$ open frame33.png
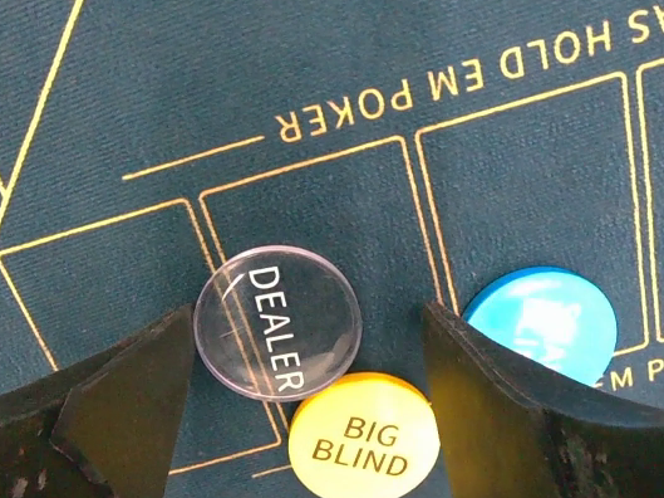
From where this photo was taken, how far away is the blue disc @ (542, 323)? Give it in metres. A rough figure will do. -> approx. 0.15 meters
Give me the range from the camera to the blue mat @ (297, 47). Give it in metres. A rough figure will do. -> approx. 0.13 meters
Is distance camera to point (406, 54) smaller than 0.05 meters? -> no
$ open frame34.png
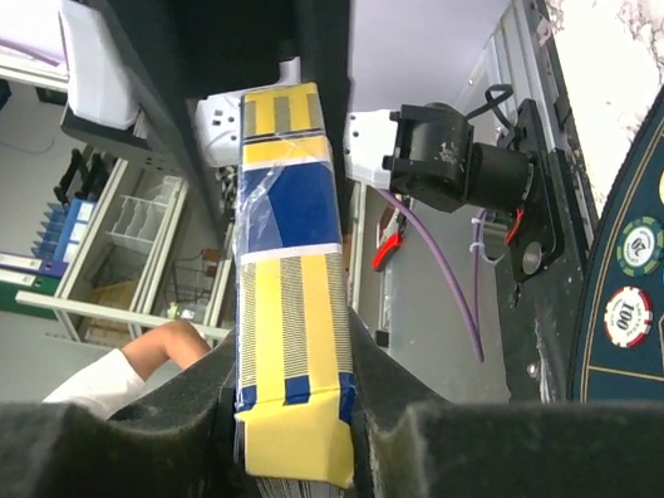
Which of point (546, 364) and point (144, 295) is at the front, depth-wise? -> point (546, 364)
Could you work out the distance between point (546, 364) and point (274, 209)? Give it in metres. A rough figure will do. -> approx. 0.38 meters
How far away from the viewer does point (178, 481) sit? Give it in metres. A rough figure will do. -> approx. 0.06 meters
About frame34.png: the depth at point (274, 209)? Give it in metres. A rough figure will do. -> approx. 0.10 meters
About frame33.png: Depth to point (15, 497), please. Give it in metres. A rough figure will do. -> approx. 0.06 meters
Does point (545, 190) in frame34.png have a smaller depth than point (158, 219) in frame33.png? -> no
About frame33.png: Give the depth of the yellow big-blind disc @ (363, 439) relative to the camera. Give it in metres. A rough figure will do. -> approx. 0.16 meters
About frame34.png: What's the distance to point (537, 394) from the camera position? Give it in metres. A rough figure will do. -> approx. 0.41 meters
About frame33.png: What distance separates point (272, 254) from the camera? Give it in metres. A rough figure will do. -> approx. 0.14 meters
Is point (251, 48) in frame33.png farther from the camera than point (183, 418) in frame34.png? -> yes
